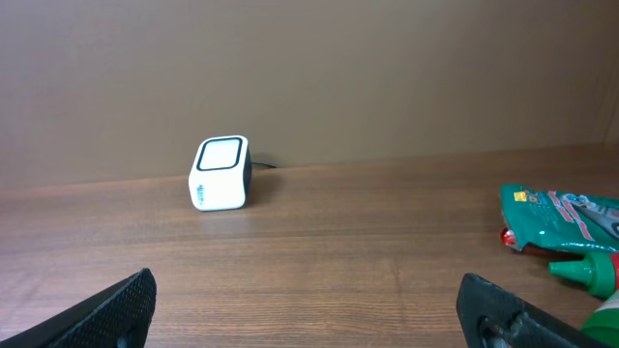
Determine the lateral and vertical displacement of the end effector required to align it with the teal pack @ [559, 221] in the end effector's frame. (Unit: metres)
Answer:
Right: 0.274 metres, then down: 0.117 metres
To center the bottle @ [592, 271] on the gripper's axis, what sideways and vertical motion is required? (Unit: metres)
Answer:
Right: 0.267 metres, then down: 0.134 metres
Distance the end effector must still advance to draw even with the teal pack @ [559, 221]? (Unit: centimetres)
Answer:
About 21.6 centimetres
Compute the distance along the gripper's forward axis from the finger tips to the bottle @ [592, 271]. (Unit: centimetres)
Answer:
About 15.8 centimetres
